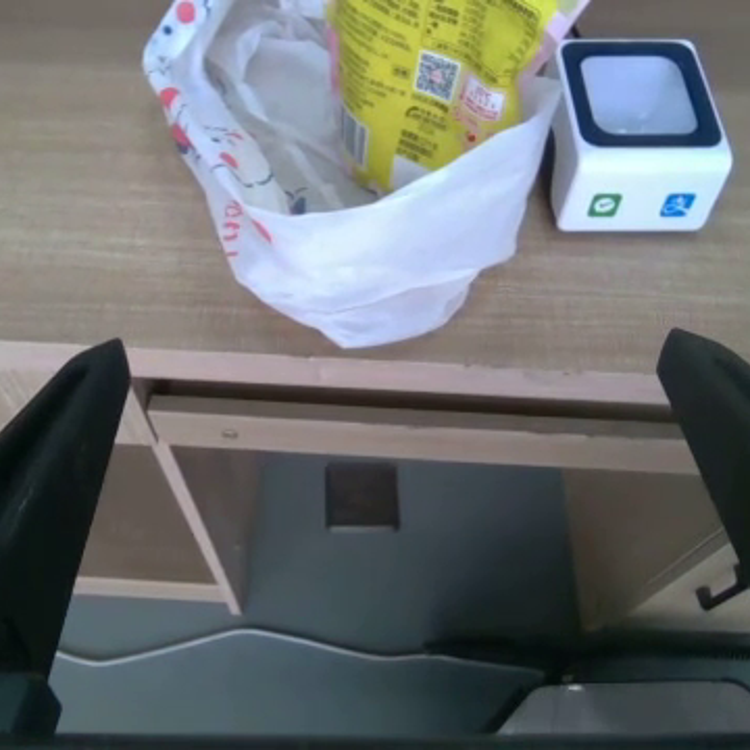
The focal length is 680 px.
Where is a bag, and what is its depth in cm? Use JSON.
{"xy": [361, 261], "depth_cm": 32.5}
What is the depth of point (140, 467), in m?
1.00
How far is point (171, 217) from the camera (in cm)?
44.0
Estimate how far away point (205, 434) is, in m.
0.50
